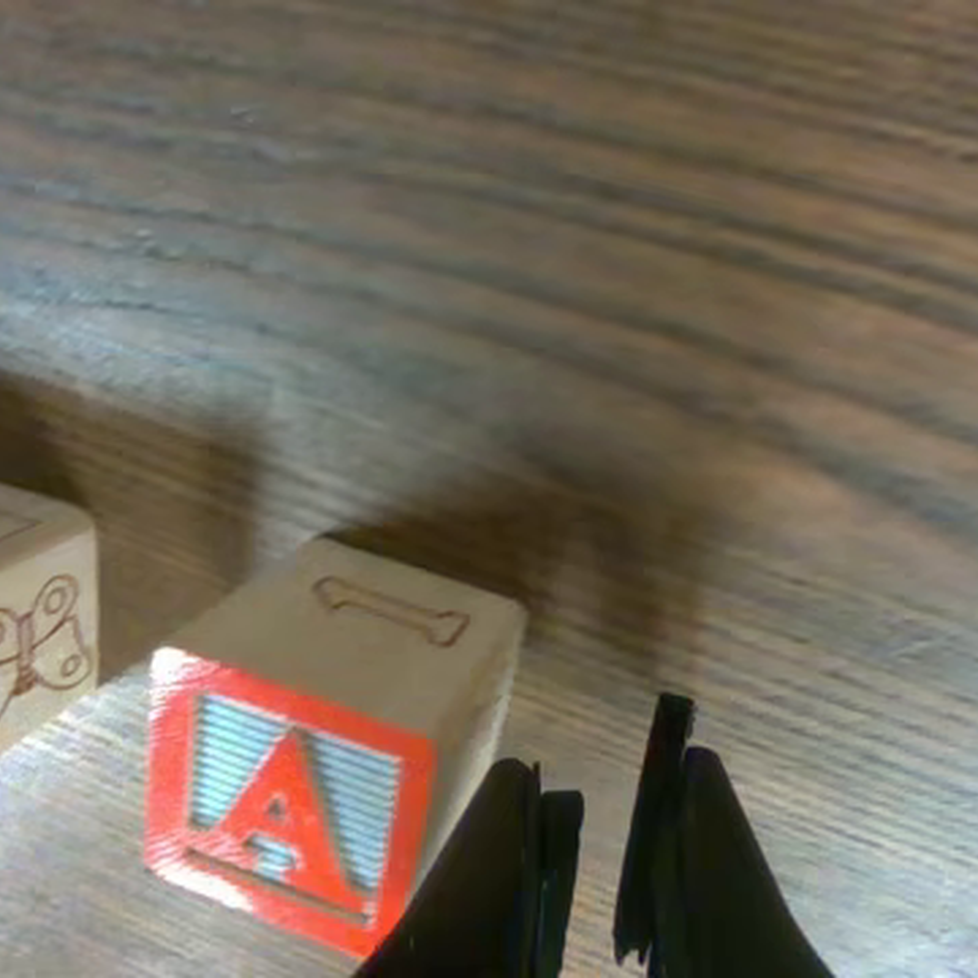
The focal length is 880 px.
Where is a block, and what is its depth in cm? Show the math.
Location: (330, 688)
Opposite edges: (255, 912), (373, 559)
Size in pixels = √((373 - 255)² + (912 - 559)²) = 372 px
Real size ≈ 4.1 cm
Distance = focal length · real size / size in pixels = 880 · 4.1 / 372 = 9.7 cm
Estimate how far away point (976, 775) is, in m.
0.101
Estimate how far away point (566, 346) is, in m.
0.097
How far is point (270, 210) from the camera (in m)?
0.101
